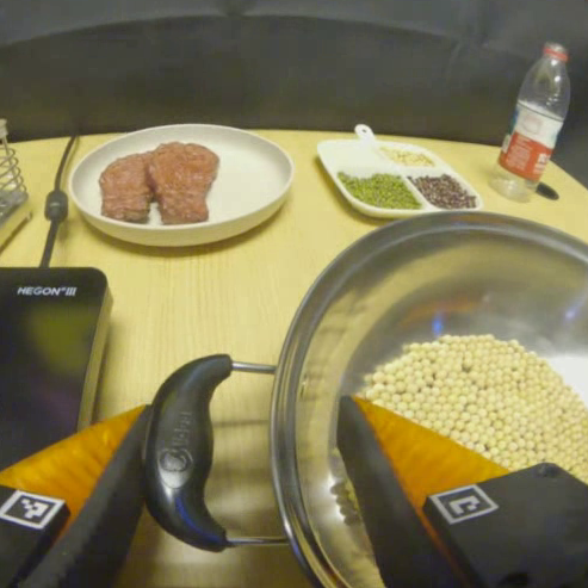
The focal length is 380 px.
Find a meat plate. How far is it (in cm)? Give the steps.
Location: (254, 178)
Edges: (68, 185), (290, 185)
Apparent size = 290 - 68 = 222 px
Real size ~ 21.5 cm
Distance from the camera = focal length * real size / apparent size = 380 * 21.5 / 222 = 36.8 cm
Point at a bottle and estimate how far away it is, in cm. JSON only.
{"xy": [540, 112], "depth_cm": 31.3}
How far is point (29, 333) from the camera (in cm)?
16.2
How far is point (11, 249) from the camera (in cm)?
29.3
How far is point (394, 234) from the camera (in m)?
0.188
